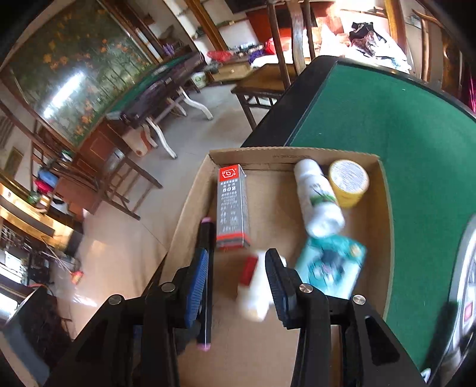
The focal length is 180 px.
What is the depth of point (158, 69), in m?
1.272
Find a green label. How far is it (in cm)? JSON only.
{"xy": [318, 199], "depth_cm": 14.0}
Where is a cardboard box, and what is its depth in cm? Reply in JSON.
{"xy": [383, 214], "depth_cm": 12.2}
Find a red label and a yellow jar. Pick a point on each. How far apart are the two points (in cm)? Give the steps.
Red label: pixel (249, 269), depth ~ 14.2 cm
Yellow jar: pixel (348, 181), depth ~ 14.6 cm
Difference across the image ~ 11.9 cm
Depth difference = 14.6 - 14.2 = 0.4 cm
Distance = sqrt(difference across the image**2 + depth difference**2) = sqrt(11.9**2 + 0.4**2) = 11.9 cm
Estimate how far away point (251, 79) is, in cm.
92.7
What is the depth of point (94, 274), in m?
1.535
